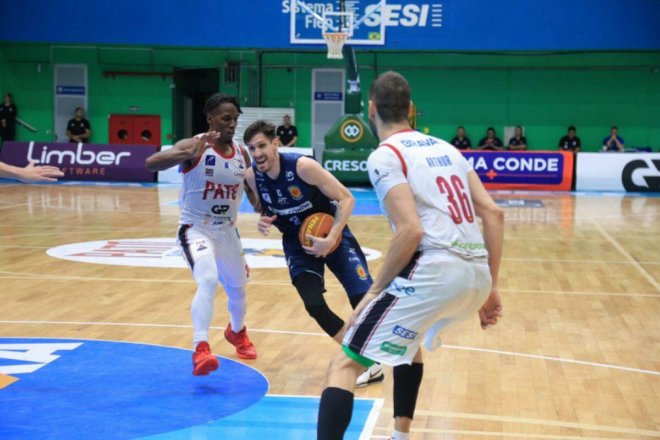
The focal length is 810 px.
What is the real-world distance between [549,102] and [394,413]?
25.0m

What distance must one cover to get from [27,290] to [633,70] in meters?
23.4

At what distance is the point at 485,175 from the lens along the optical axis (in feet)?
75.5

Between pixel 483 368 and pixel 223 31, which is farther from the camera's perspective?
pixel 223 31

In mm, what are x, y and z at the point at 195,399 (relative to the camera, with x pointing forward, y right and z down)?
(5238, -868, 1156)

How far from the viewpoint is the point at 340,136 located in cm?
2223

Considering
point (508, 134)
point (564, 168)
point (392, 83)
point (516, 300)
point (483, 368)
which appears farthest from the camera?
point (508, 134)

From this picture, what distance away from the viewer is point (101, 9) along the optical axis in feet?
84.7

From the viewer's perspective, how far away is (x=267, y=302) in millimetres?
8477

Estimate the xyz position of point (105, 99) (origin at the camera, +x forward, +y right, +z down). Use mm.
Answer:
(29391, -8137, -4372)

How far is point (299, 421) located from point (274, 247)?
24.2 ft

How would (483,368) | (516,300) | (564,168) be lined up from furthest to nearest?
(564,168) > (516,300) > (483,368)

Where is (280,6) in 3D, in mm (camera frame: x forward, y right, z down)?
(25094, -1539, -6607)

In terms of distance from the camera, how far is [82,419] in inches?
190

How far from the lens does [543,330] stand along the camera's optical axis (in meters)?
7.40

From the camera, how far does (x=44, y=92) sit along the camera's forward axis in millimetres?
29422

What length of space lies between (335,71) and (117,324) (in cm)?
2230

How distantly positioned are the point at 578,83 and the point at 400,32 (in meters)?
6.85

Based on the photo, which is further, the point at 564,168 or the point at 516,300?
the point at 564,168

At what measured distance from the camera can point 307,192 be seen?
5723 millimetres

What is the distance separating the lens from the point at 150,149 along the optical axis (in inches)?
926

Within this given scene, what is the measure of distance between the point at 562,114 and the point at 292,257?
77.8 feet
